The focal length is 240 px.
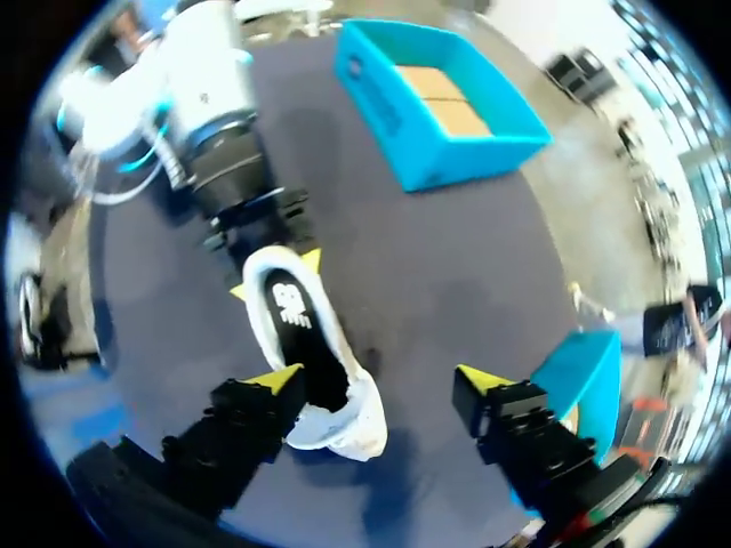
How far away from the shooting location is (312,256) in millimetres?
261

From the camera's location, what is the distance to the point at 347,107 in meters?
0.37

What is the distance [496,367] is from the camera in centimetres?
37.2

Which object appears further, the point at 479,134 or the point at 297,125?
the point at 479,134

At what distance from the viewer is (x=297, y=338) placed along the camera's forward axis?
259 mm

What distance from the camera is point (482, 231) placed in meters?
0.40

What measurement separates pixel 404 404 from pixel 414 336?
0.11 m

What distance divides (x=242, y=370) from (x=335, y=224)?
0.805 ft

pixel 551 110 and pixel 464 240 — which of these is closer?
pixel 464 240

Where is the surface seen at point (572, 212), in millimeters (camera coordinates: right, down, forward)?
(1862, -658, 1716)

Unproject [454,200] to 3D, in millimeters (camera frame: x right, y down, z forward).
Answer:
(128, -141, 393)

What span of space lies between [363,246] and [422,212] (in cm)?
11.3

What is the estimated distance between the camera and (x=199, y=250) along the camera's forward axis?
27.7cm

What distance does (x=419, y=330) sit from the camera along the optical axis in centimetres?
34.4

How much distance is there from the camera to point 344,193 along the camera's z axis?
344 millimetres

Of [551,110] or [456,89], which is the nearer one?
[456,89]

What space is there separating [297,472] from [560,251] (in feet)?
6.96

